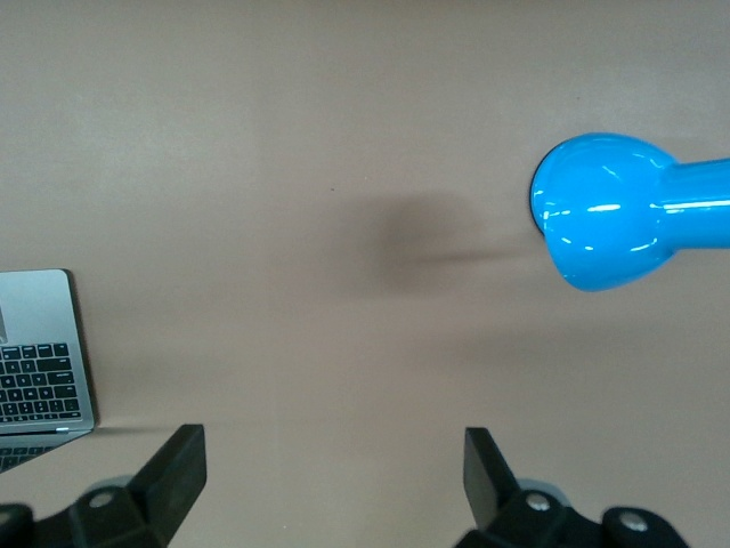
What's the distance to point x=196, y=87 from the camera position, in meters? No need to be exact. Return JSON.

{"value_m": 0.50}

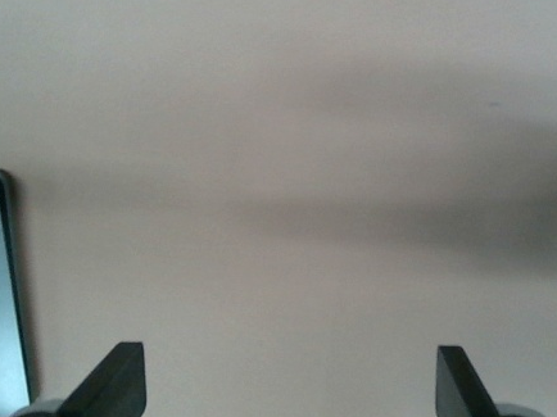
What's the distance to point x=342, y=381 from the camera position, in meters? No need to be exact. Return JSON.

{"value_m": 0.43}

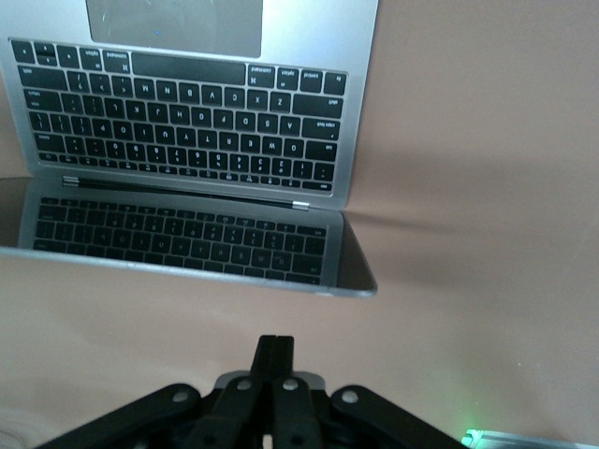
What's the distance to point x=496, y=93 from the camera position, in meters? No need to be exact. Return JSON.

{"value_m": 0.29}

